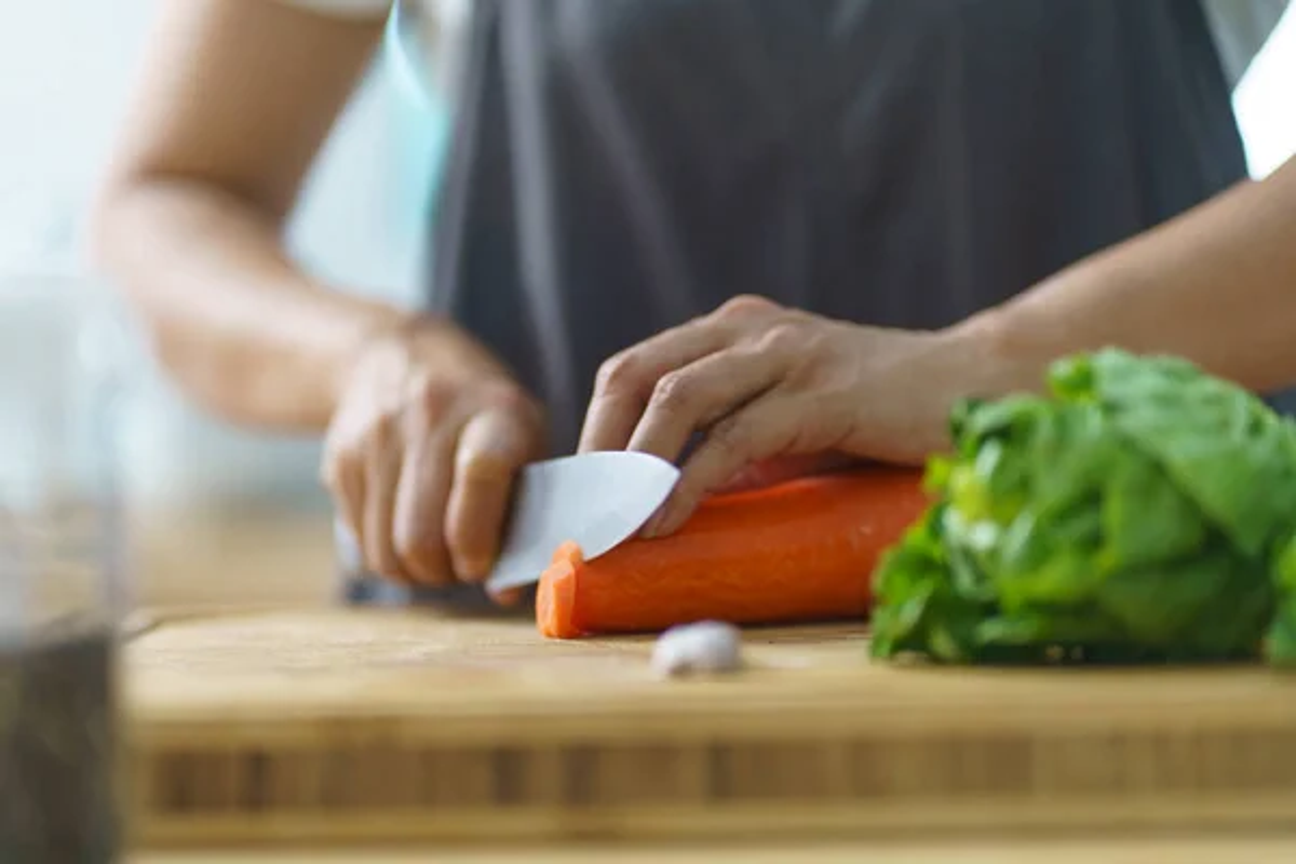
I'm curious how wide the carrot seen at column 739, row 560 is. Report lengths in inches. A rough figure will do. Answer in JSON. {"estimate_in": 2}
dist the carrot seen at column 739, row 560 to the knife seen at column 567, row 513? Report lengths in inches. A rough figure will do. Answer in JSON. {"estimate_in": 3}
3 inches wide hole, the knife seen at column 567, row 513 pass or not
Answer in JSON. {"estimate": true}
